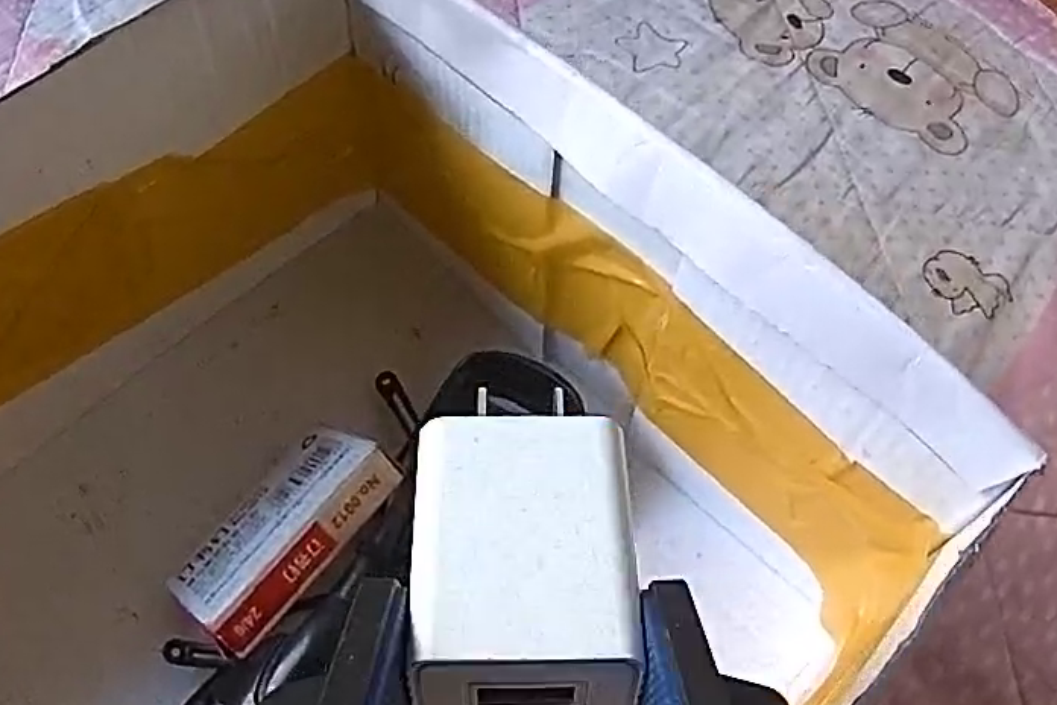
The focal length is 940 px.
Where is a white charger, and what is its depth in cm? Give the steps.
Pixel: (524, 572)
Opposite edges: (410, 573), (635, 573)
Span in the image = 635 - 410 = 225 px
Physical span ~ 2.9 cm
Depth = focal length * physical span / span in the image = 940 * 2.9 / 225 = 12.1 cm
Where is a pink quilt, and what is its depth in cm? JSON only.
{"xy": [795, 37], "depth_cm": 38.9}
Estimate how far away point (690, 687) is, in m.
0.096
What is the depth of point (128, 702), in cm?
24.3
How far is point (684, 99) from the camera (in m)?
0.366
